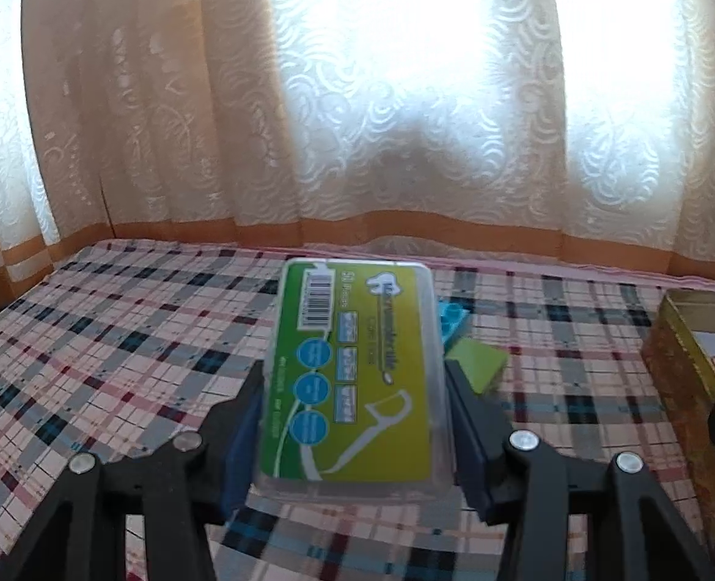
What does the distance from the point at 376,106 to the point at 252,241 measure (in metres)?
0.20

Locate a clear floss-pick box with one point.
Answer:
(358, 377)

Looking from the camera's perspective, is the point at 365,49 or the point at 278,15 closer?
the point at 278,15

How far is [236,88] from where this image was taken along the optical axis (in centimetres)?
31.2

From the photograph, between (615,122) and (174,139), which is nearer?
(615,122)

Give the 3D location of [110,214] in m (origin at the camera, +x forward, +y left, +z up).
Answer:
(0.454, 0.363, 0.108)

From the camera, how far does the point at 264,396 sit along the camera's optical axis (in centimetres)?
9.8

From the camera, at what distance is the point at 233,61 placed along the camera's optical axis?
0.29 metres

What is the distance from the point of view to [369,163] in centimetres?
36.7

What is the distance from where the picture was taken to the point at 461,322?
0.22m

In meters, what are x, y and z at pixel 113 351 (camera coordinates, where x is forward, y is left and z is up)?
(0.259, 0.200, -0.052)

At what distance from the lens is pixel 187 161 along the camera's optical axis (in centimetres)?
38.5

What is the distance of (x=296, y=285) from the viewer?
0.12m

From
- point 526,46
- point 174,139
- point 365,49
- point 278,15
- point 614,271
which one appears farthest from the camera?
point 174,139

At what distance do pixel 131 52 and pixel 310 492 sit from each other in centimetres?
47.6

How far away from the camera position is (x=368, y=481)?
0.274ft

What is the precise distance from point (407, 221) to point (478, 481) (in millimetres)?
345

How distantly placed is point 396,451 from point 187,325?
255mm
